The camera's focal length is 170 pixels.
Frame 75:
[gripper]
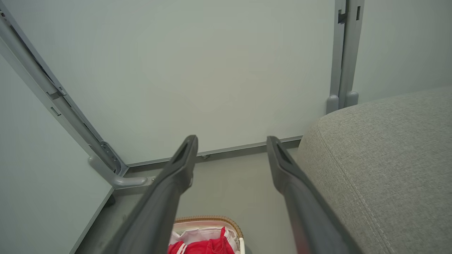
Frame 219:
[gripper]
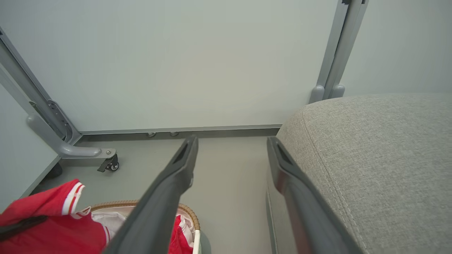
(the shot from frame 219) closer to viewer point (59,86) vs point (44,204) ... point (44,204)
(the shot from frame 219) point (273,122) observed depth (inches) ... 26.3
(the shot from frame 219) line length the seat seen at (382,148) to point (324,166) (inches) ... 2.7
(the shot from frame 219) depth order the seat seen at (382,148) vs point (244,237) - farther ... point (244,237)
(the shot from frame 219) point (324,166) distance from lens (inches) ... 8.8
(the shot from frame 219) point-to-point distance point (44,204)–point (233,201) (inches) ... 16.6
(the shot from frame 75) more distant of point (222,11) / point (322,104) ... point (322,104)
